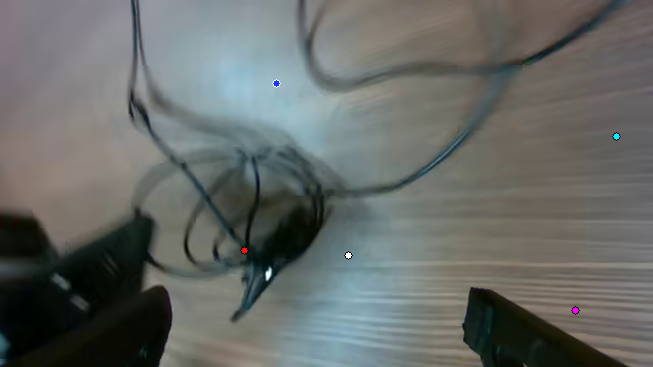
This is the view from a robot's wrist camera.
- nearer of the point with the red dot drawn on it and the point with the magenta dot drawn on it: The point with the magenta dot drawn on it
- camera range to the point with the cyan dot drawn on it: 170mm
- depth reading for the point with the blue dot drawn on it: 256mm
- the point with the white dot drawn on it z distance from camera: 270mm
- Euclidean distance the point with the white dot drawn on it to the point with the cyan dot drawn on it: 186mm
